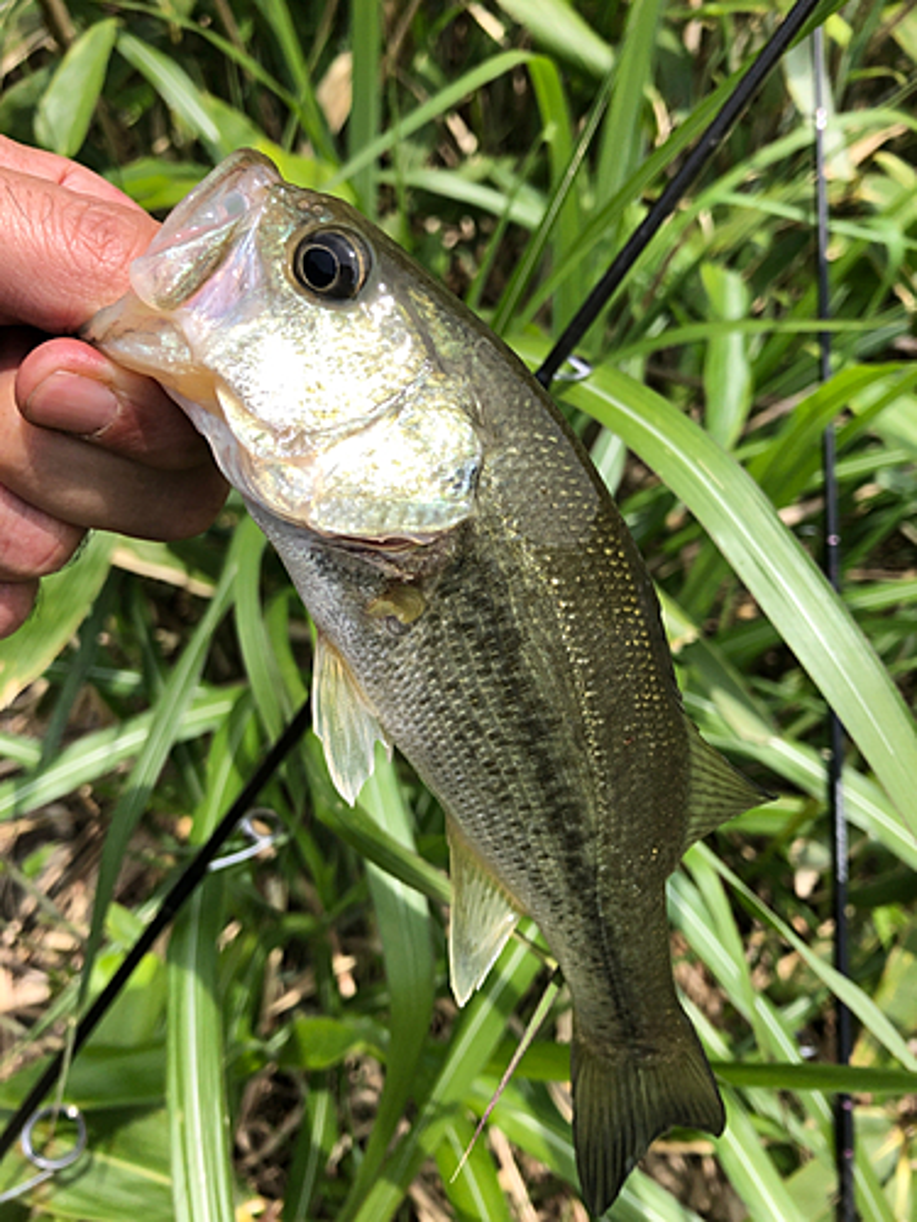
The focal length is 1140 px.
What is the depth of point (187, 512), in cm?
23.6
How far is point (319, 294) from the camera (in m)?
0.199
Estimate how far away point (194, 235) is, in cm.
19.1
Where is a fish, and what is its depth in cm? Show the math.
Location: (458, 612)
Opposite edges: (231, 157), (715, 1132)
Size in pixels = sqrt((715 - 231)^2 + (1132 - 157)^2) = 1089 px
Real size: about 20.0 cm
Distance from the camera = focal length * real size / size in pixels = 1140 * 20.0 / 1089 = 20.9 cm
